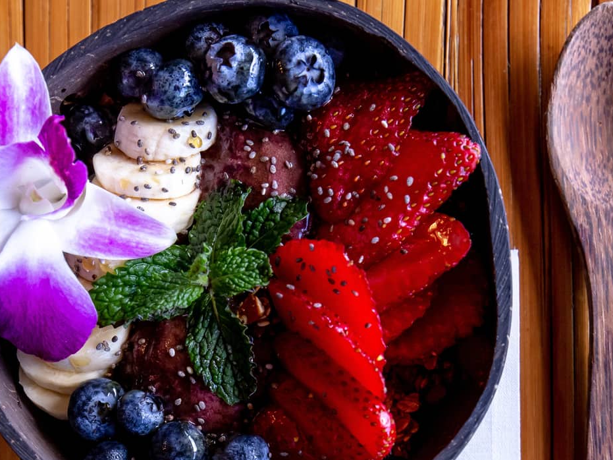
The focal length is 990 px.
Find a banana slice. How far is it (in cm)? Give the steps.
Pixel: (145, 175)
Endpoints: (92, 167), (199, 179)
Size in the image = √((199 - 92)² + (179 - 167)²) = 108 px
Real size ≈ 2.7 cm
Distance = focal length × real size / size in the image = 990 × 2.7 / 108 = 24.8 cm
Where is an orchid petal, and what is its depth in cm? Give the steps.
Pixel: (35, 295)
Endpoints: (10, 238), (63, 358)
Size in the image = √((63 - 10)² + (358 - 238)²) = 131 px
Real size ≈ 3.0 cm
Distance = focal length × real size / size in the image = 990 × 3.0 / 131 = 22.7 cm
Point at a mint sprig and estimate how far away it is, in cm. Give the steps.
Pixel: (206, 285)
Endpoints: (186, 345), (272, 198)
Size in the image = √((272 - 186)² + (345 - 198)²) = 170 px
Real size ≈ 4.3 cm
Distance = focal length × real size / size in the image = 990 × 4.3 / 170 = 25.0 cm
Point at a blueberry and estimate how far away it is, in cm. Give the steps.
Pixel: (303, 74)
Endpoints: (297, 35), (309, 110)
Size in the image = √((309 - 297)² + (110 - 35)²) = 76 px
Real size ≈ 1.8 cm
Distance = focal length × real size / size in the image = 990 × 1.8 / 76 = 23.4 cm
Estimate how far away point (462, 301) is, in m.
0.257
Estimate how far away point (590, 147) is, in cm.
28.3
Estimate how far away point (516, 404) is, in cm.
28.5
